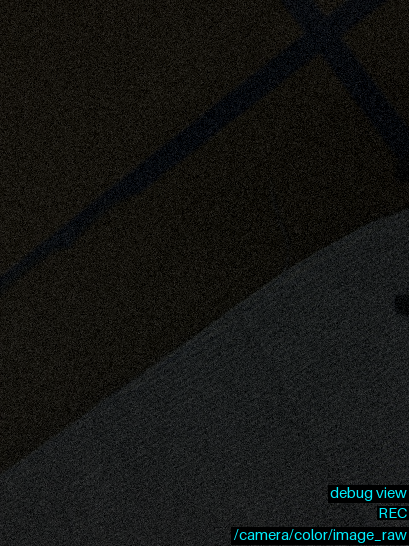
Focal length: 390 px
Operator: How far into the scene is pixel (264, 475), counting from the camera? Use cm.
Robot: Approximately 18 cm.
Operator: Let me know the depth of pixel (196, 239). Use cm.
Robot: Roughly 18 cm from the viewpoint.
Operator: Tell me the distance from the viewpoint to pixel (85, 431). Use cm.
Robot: About 19 cm from the camera.
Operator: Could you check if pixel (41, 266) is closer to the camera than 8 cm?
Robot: no
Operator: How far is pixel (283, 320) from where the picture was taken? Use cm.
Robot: Around 17 cm.
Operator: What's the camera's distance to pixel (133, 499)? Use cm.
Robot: The camera is 19 cm from pixel (133, 499).
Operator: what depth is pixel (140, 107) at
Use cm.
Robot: Maybe 17 cm.
